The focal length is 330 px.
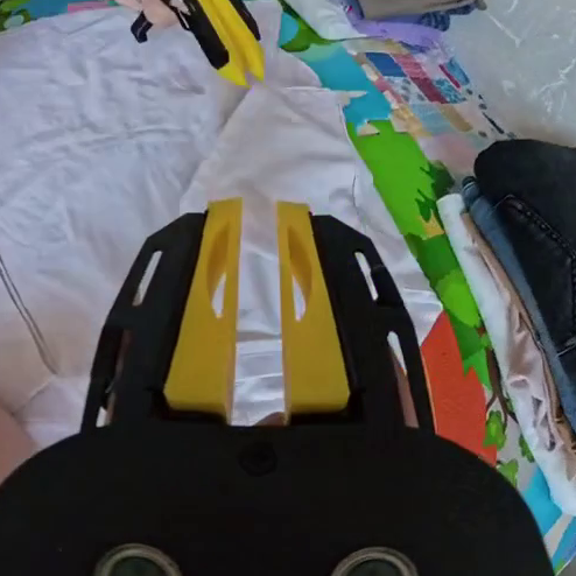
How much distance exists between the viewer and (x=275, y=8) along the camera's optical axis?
0.59 m

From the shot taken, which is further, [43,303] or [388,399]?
[43,303]

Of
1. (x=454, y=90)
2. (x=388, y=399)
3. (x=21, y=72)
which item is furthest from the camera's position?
(x=454, y=90)

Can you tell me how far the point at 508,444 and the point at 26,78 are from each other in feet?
3.23

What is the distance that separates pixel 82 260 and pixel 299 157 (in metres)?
0.32

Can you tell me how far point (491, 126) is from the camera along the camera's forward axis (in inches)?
27.13

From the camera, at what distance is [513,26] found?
1.740 feet

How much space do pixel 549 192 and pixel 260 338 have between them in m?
0.44

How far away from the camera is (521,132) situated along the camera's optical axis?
669 mm

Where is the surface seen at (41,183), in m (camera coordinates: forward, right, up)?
(0.336, -0.322, 0.119)

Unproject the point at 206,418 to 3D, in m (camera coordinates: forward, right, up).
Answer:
(0.066, -0.016, -0.027)

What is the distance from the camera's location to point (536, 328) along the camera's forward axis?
0.39 meters

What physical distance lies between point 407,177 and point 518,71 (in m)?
0.51

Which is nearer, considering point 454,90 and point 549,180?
point 549,180

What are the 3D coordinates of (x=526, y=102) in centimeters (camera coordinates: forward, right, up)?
(61.6, 62.4, 42.1)

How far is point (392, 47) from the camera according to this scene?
0.70 m

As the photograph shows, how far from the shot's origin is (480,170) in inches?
16.62

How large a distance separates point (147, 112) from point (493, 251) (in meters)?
0.56

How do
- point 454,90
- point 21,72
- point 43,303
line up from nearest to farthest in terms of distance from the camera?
1. point 43,303
2. point 21,72
3. point 454,90

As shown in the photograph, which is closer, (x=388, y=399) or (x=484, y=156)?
(x=388, y=399)

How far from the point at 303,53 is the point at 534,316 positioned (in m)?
0.65

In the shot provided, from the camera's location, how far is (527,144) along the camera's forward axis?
16.13 inches

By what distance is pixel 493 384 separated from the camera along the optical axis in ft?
1.46
